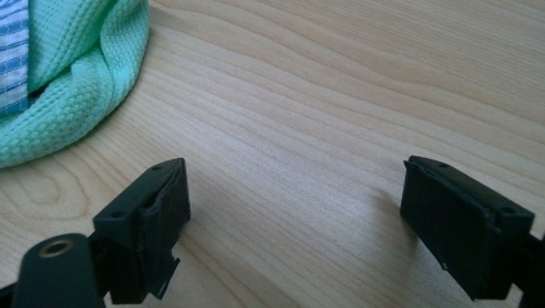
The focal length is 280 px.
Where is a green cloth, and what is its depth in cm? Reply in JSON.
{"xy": [88, 32], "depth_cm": 12.9}
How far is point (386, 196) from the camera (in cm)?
10.6
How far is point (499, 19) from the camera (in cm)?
15.7
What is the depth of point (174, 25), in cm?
15.3
